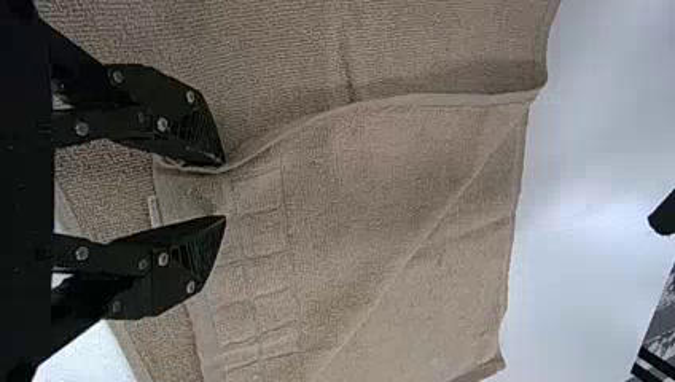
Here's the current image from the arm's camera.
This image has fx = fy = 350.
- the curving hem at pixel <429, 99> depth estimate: 242 mm.
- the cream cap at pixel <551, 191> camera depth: Not in view.
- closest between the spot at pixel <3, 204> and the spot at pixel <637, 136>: The spot at pixel <3, 204>.
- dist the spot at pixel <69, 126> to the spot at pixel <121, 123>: 17 mm.
